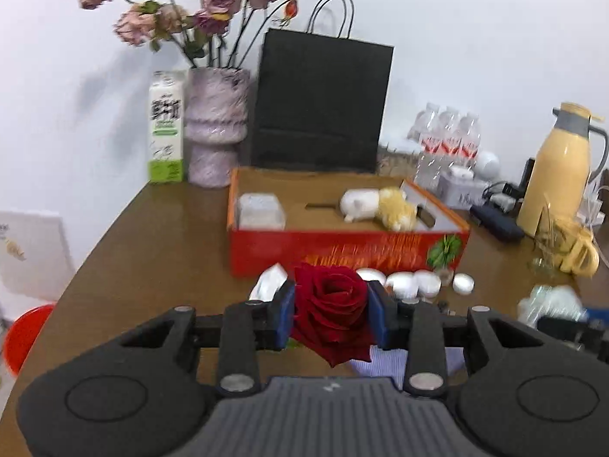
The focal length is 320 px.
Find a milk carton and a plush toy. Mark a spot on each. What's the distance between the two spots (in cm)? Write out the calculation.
Milk carton: at (166, 105), depth: about 55.6 cm
Plush toy: at (387, 205), depth: about 55.0 cm
Difference across the image: about 46.9 cm
Depth difference = 55.6 - 55.0 = 0.6 cm
Total distance = sqrt(difference across the image^2 + depth difference^2) = sqrt(46.9^2 + 0.6^2) = 46.9 cm
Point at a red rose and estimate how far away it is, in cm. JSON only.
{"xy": [331, 324], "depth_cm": 13.4}
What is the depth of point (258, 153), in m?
0.62
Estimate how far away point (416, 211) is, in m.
0.54
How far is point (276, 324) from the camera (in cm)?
9.9
